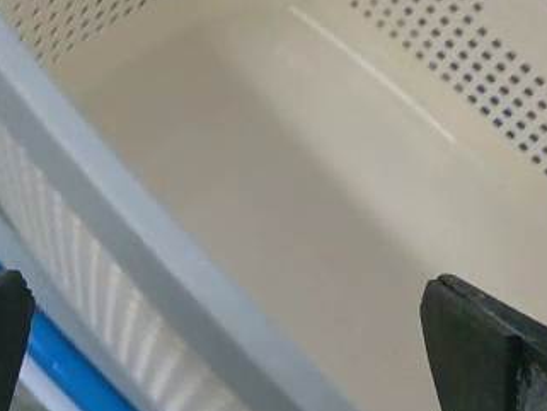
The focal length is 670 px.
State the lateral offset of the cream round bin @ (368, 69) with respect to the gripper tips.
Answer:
right 7.8 centimetres
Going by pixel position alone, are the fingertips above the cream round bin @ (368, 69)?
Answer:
no
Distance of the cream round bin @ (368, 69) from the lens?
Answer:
about 43.2 centimetres
